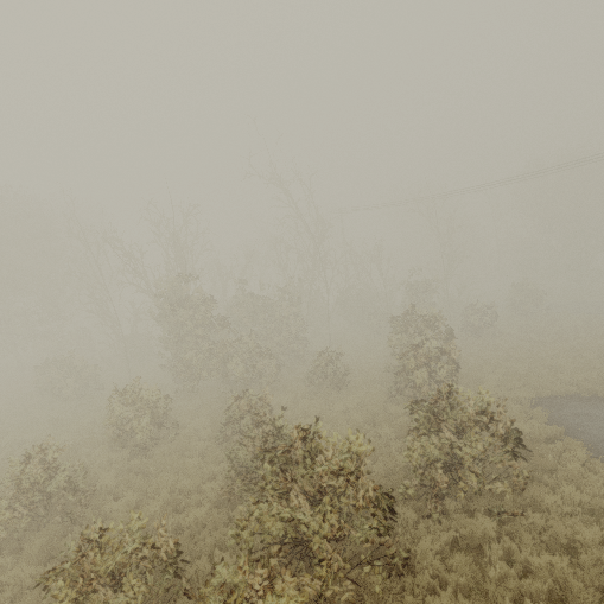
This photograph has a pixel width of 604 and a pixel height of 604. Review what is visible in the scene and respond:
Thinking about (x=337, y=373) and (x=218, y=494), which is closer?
(x=218, y=494)

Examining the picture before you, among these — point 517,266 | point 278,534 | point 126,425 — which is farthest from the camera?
point 517,266

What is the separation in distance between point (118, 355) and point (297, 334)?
1107 cm

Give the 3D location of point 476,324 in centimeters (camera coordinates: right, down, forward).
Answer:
(1176, 157, 2554)

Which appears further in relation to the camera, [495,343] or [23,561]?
[495,343]

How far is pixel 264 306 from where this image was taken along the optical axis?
78.0 ft

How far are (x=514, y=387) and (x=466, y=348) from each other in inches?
269

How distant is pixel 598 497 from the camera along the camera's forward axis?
8455 mm

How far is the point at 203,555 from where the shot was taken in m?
7.94

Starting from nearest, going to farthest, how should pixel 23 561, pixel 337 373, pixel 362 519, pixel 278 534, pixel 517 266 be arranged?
pixel 278 534 < pixel 362 519 < pixel 23 561 < pixel 337 373 < pixel 517 266

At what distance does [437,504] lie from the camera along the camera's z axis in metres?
7.78

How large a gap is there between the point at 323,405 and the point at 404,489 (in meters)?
7.64

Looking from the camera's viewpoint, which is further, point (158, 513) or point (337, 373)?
point (337, 373)

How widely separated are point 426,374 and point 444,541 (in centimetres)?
700

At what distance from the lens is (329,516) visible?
611cm

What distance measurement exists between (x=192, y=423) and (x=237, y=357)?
381 cm

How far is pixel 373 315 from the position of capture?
1196 inches

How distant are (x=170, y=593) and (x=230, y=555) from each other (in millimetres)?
1275

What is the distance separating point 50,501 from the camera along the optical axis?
9936 mm
